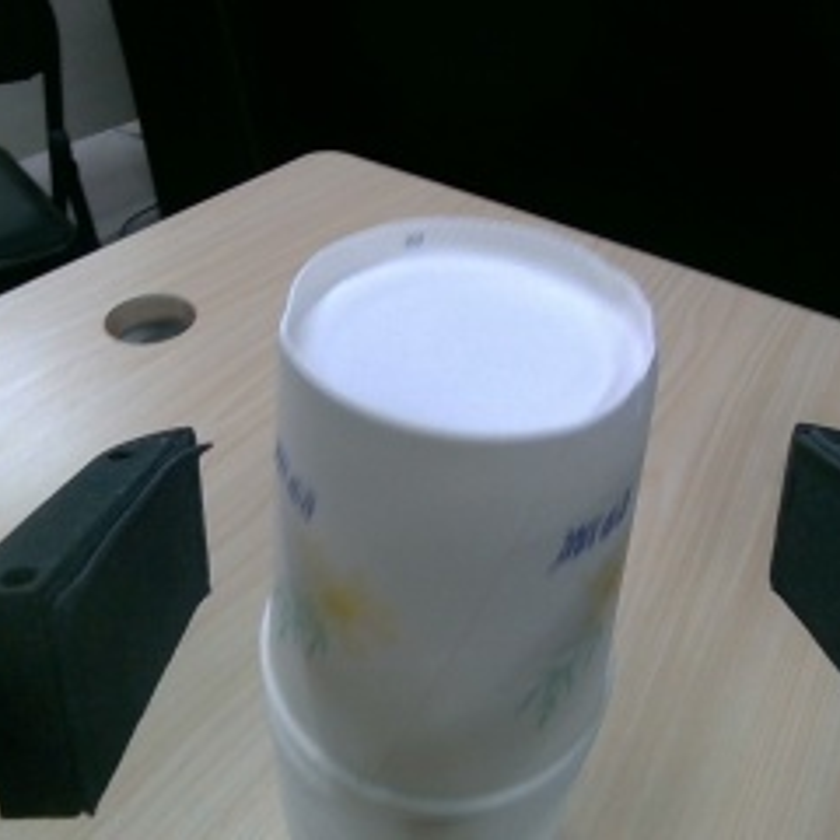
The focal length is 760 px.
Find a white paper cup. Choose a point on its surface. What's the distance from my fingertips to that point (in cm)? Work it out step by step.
Where the fingertips would meet: pixel (481, 471), depth ≈ 11.4 cm
White paper cup: pixel (463, 390), depth ≈ 10.5 cm
Forward = object depth − fingertip depth = 10.5 − 11.4 = -0.9 cm
Right of the fingertips ≈ -0.3 cm
Down from the fingertips ≈ -1.2 cm
Straight-line distance = √(forward² + right² + down²) = √((-0.9)² + (-0.3)² + (-1.2)²) = 1.5 cm
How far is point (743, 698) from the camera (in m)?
0.268
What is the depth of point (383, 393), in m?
0.104
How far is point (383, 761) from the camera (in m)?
0.130
